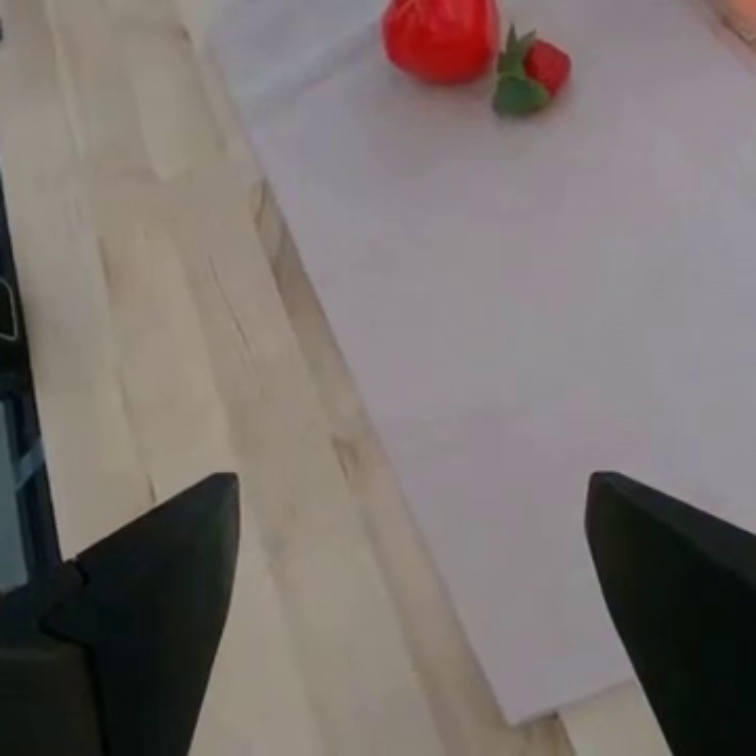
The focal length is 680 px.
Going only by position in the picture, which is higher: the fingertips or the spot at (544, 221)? In the picture, the spot at (544, 221) appears higher than the fingertips.
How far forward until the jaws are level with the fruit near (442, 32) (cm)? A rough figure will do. Roughly 26 cm.
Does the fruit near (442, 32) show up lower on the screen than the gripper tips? No.
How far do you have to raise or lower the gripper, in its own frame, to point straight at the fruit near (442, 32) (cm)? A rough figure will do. It's 10 cm up.
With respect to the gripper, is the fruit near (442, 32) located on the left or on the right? For the fruit near (442, 32), it's right.
